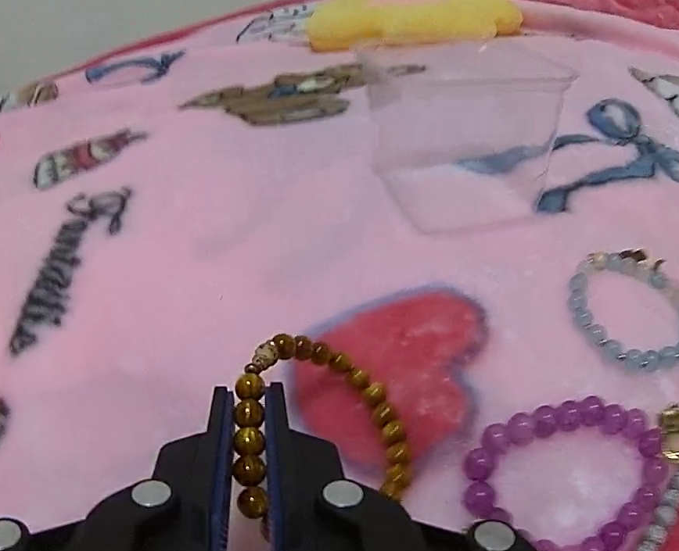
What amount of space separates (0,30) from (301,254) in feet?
4.007

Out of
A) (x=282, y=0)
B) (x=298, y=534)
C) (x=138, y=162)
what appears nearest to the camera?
(x=298, y=534)

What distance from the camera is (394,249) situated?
0.739ft

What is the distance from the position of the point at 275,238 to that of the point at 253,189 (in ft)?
0.191

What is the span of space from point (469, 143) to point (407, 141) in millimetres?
28

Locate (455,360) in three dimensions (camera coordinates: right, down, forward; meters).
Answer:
(0.042, 0.030, 0.168)

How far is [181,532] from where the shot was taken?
6.9 centimetres

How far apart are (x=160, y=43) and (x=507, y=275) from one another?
964mm

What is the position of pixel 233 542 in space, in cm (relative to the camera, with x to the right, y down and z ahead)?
(-2.8, 7.6, 11.9)

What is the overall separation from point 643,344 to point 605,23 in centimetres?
60.6

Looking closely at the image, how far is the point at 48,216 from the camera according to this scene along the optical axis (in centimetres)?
29.2

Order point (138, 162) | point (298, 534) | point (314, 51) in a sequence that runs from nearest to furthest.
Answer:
1. point (298, 534)
2. point (138, 162)
3. point (314, 51)

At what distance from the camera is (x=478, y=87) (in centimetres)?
18.5

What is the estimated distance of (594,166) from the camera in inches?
10.74

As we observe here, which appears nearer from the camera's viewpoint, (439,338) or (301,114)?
(439,338)

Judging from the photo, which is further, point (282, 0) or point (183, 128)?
point (282, 0)

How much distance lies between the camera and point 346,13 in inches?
23.17

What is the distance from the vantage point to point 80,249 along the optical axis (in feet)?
0.821

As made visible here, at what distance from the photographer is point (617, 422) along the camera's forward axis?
0.139m

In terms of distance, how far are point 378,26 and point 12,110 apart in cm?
61.3

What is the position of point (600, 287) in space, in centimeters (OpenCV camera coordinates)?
(11.6, 0.4, 19.1)

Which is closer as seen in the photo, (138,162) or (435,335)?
(435,335)

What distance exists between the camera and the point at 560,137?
313 mm
